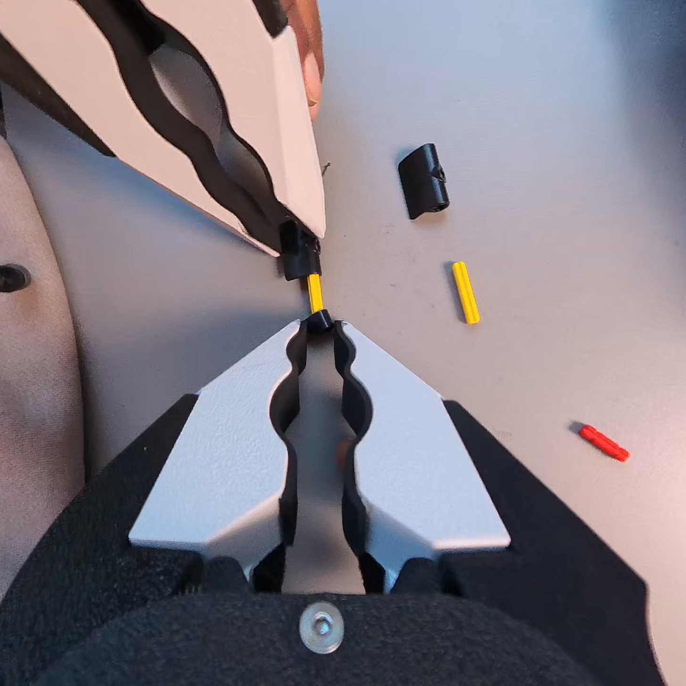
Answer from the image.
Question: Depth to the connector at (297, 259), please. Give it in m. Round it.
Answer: 0.15

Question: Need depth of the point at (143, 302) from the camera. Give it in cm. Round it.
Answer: 18

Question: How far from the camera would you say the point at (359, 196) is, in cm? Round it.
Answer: 16

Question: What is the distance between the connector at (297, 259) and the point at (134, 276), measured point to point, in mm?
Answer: 85

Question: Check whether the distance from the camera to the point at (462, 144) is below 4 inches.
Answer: no

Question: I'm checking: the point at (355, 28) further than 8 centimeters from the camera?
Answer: yes

